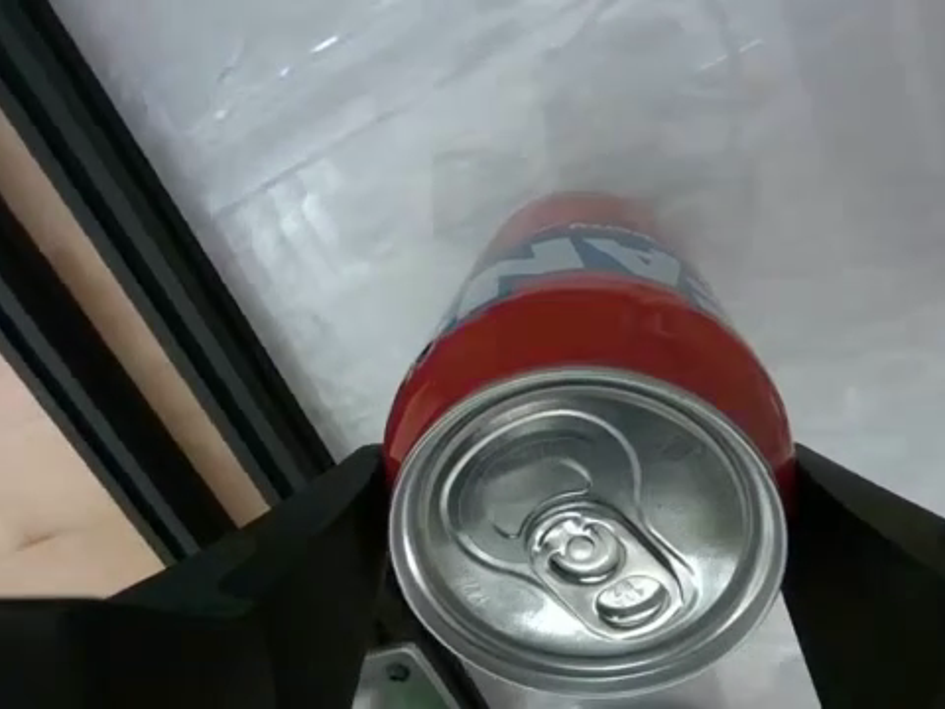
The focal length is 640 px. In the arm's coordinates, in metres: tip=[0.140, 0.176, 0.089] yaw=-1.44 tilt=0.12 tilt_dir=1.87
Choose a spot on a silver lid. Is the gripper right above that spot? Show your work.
Silver lid: at (589, 520)
Spot straight below the gripper: (560, 472)
Offset right in the picture ≈ 0.005 m
Offset up in the picture ≈ 0.007 m (measured parallel to the ground, though from here the point appears below the landing spot)
Picture right, in the arm's axes = (cos(yaw), sin(yaw)) = (cos(-1.44), sin(-1.44)) = (0.130, -0.991)
Picture up, in the arm's axes = (-sin(yaw), cos(yaw)) = (0.991, 0.130)
Move = offset right * picture right + offset up * picture up = 0.005 * (0.130, -0.991) + 0.007 * (0.991, 0.130) = (0.008, -0.004) m
New position = tip + move = (0.140, 0.176) + (0.008, -0.004) = (0.148, 0.172) m
Length of the move = sqrt(0.008^2 + (-0.004)^2) = 0.009 m
Lined up (within 0.02 m)? 0.009 < 0.02, so yes
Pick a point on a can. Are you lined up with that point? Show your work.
Can: at (589, 446)
Spot straight below the gripper: (560, 472)
Offset right in the picture ≈ 0.004 m
Offset up in the picture ≈ 0.018 m
Picture right, in the arm's axes = (cos(yaw), sin(yaw)) = (cos(-1.44), sin(-1.44)) = (0.130, -0.991)
Picture up, in the arm's axes = (-sin(yaw), cos(yaw)) = (0.991, 0.130)
Move = offset right * picture right + offset up * picture up = 0.004 * (0.130, -0.991) + 0.018 * (0.991, 0.130) = (0.018, -0.002) m
New position = tip + move = (0.140, 0.176) + (0.018, -0.002) = (0.158, 0.174) m
Length of the move = sqrt(0.018^2 + (-0.002)^2) = 0.018 m
Lined up (within 0.02 m)? 0.018 < 0.02, so yes
